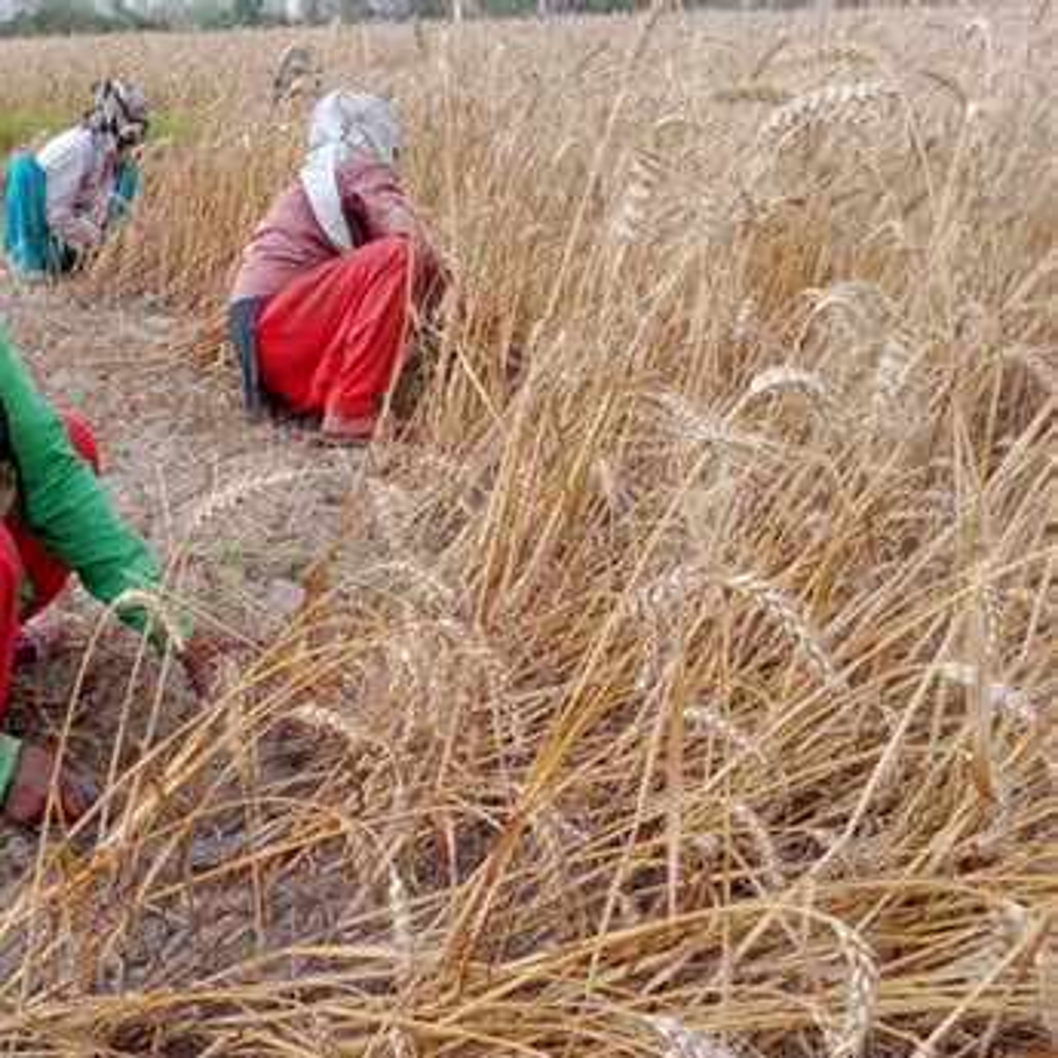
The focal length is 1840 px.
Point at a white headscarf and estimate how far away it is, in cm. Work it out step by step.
Pixel: (332, 151)
Opposite edges: (326, 234), (363, 93)
Size in pixels = √((363 - 326)² + (234 - 93)²) = 146 px
Actual size ≈ 27.7 cm
Depth = focal length · actual size / size in pixels = 1840 · 27.7 / 146 = 349.1 cm
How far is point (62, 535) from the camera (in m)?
2.281
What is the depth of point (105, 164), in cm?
478.0
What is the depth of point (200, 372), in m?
3.905
